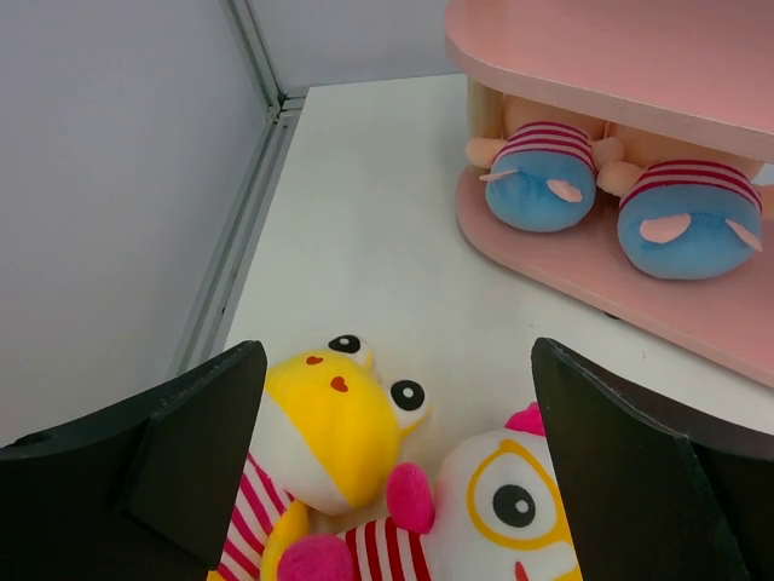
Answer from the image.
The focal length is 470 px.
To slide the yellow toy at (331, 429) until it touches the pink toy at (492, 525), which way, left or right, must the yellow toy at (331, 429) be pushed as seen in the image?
Right
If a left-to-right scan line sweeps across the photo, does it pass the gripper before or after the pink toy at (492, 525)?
Before
